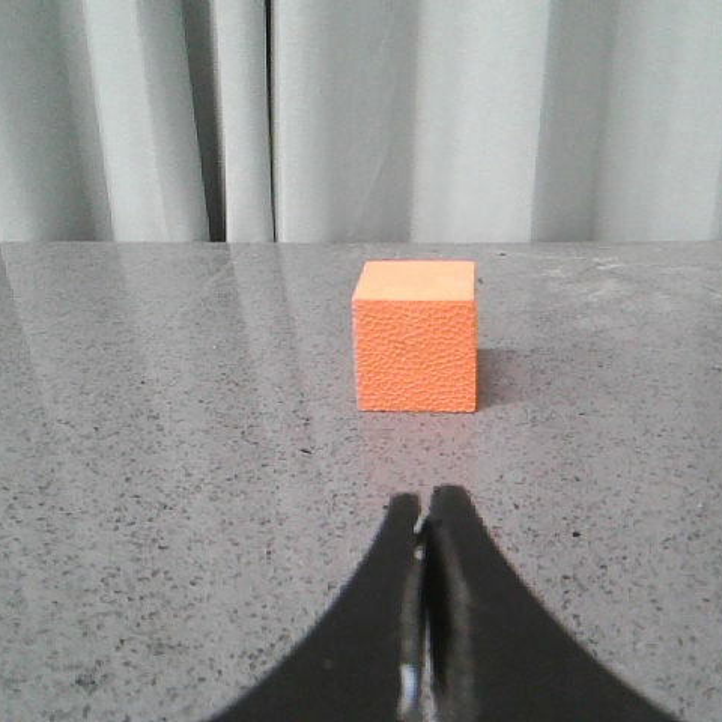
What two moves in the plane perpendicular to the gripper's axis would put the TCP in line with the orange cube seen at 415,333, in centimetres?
It's 0.9 centimetres to the left and 5.0 centimetres down.
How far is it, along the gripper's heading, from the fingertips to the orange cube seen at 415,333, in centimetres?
23.9 centimetres from the fingertips.
